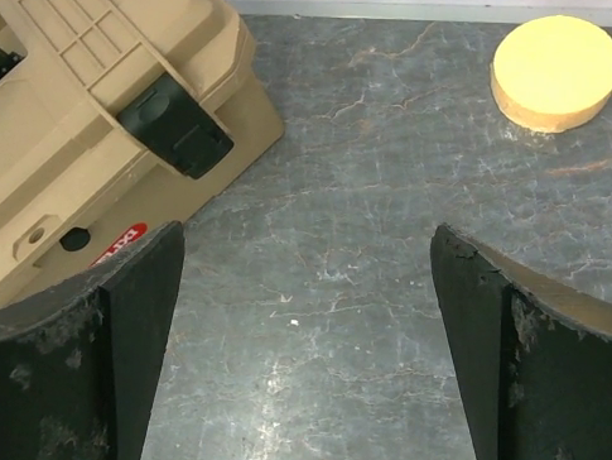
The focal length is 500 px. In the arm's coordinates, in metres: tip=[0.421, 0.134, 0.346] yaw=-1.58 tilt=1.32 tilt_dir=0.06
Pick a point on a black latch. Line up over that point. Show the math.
Black latch: at (164, 116)
Where the gripper would land: (400, 342)
Gap right in the image ≈ -0.141 m
Gap up in the image ≈ 0.143 m
Image right, in the arm's axes = (cos(yaw), sin(yaw)) = (cos(-1.58), sin(-1.58)) = (-0.009, -1.000)
Image up, in the arm's axes = (-sin(yaw), cos(yaw)) = (1.000, -0.009)
Move = gap right × image right + gap up × image up = -0.141 × (-0.009, -1.000) + 0.143 × (1.000, -0.009) = (0.144, 0.140) m
Target = tip + move = (0.421, 0.134) + (0.144, 0.140) = (0.565, 0.274) m
Distance to move = √(0.144² + 0.140²) = 0.201 m
Lined up already (within 0.02 m)? 0.201 ≥ 0.02, so no
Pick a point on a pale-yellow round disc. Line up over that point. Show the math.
Pale-yellow round disc: at (557, 66)
Where the gripper would land: (400, 342)
Gap right in the image ≈ 0.168 m
Gap up in the image ≈ 0.231 m
Image right, in the arm's axes = (cos(yaw), sin(yaw)) = (cos(-1.58), sin(-1.58)) = (-0.009, -1.000)
Image up, in the arm's axes = (-sin(yaw), cos(yaw)) = (1.000, -0.009)
Move = gap right × image right + gap up × image up = 0.168 × (-0.009, -1.000) + 0.231 × (1.000, -0.009) = (0.229, -0.170) m
Target = tip + move = (0.421, 0.134) + (0.229, -0.170) = (0.650, -0.036) m
Distance to move = √(0.229² + (-0.170)²) = 0.285 m
Lined up already (within 0.02 m)? 0.285 ≥ 0.02, so no
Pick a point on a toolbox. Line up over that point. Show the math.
Toolbox: at (91, 102)
Where the gripper would land: (400, 342)
Gap right in the image ≈ -0.185 m
Gap up in the image ≈ 0.146 m
Image right, in the arm's axes = (cos(yaw), sin(yaw)) = (cos(-1.58), sin(-1.58)) = (-0.009, -1.000)
Image up, in the arm's axes = (-sin(yaw), cos(yaw)) = (1.000, -0.009)
Move = gap right × image right + gap up × image up = -0.185 × (-0.009, -1.000) + 0.146 × (1.000, -0.009) = (0.148, 0.184) m
Target = tip + move = (0.421, 0.134) + (0.148, 0.184) = (0.569, 0.318) m
Distance to move = √(0.148² + 0.184²) = 0.236 m
Lined up already (within 0.02 m)? 0.236 ≥ 0.02, so no
